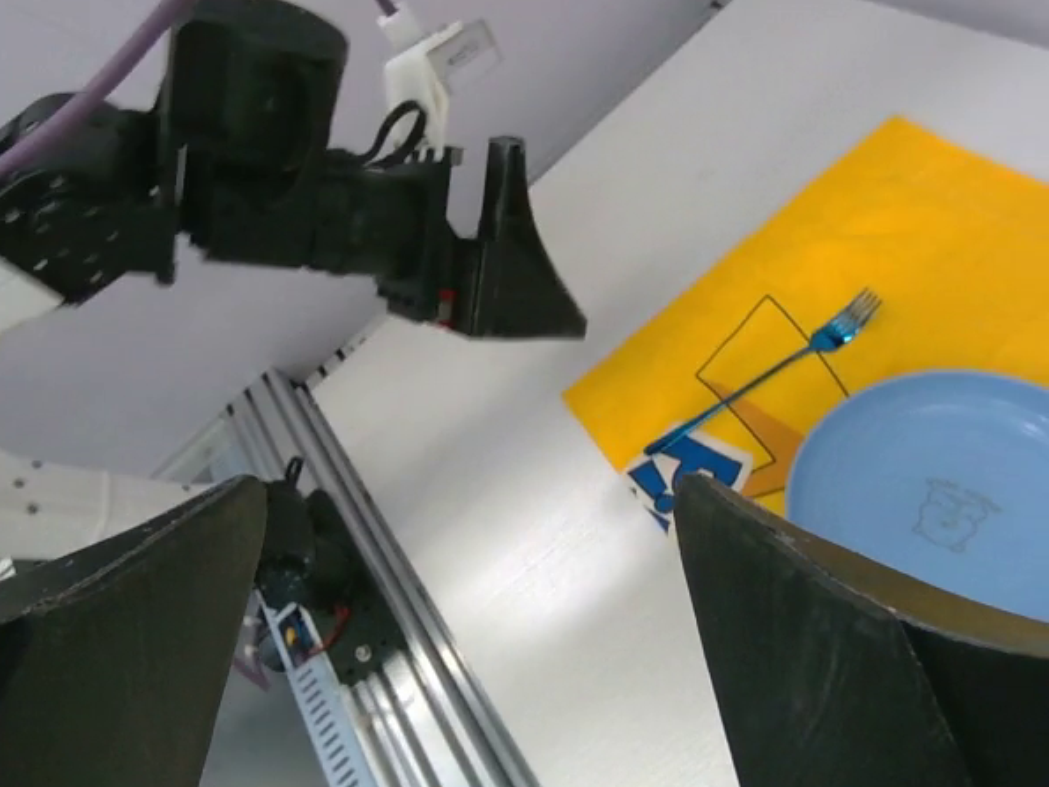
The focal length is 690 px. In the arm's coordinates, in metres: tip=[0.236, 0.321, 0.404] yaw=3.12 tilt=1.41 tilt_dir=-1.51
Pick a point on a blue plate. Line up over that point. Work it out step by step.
Blue plate: pixel (921, 477)
Going straight down, the gripper lands at: (742, 686)
Error right in the image ~ 0.139 m
Error up in the image ~ 0.122 m
Image right, in the arm's axes = (cos(yaw), sin(yaw)) = (cos(3.12), sin(3.12)) = (-1.000, 0.022)
Image up, in the arm's axes = (-sin(yaw), cos(yaw)) = (-0.022, -1.000)
Move = error right * image right + error up * image up = 0.139 * (-1.000, 0.022) + 0.122 * (-0.022, -1.000) = (-0.142, -0.119) m
Goal = tip + move = (0.236, 0.321) + (-0.142, -0.119) = (0.094, 0.202) m
Length of the move = sqrt((-0.142)**2 + (-0.119)**2) = 0.185 m
Lined up already (within 0.02 m)? 0.185 >= 0.02, so no
